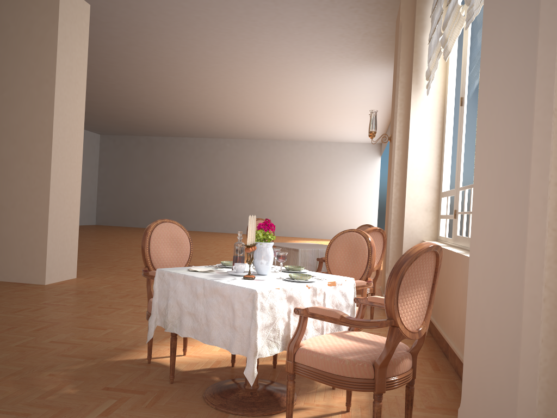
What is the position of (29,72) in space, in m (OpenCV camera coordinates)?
(-2.99, -1.71, 5.79)

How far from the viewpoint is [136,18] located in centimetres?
775

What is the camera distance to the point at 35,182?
5778 millimetres

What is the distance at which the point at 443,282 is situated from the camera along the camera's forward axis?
153 inches

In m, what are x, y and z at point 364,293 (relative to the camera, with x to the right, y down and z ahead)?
(0.57, 0.52, 3.20)

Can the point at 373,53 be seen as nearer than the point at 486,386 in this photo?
No

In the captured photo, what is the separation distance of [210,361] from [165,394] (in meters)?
0.63

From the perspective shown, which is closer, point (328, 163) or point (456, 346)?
point (456, 346)

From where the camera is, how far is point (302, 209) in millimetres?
19990

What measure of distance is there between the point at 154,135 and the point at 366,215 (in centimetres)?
966

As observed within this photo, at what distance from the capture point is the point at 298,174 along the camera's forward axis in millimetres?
20024

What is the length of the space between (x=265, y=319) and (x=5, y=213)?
4.94 metres

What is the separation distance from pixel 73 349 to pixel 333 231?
16881 millimetres

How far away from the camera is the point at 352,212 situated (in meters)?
19.7

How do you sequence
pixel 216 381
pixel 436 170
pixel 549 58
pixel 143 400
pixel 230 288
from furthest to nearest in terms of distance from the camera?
pixel 436 170
pixel 216 381
pixel 143 400
pixel 230 288
pixel 549 58

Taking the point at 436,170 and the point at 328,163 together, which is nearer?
the point at 436,170

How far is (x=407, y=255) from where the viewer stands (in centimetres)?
191

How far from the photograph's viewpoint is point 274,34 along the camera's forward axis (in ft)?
26.6

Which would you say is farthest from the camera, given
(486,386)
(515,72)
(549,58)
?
(486,386)

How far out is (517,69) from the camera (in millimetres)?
1244

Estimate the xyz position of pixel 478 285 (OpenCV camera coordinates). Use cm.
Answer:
(62, 22, 150)

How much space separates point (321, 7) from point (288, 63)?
2.73 metres

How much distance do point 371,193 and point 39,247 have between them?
15357 mm
